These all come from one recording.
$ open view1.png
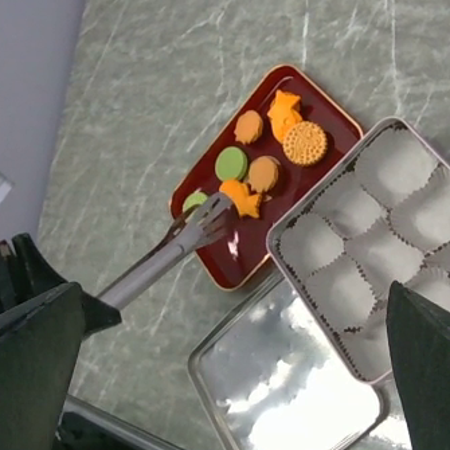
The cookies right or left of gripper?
right
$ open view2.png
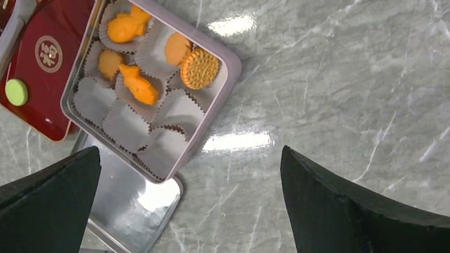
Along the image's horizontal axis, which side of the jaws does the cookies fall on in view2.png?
left
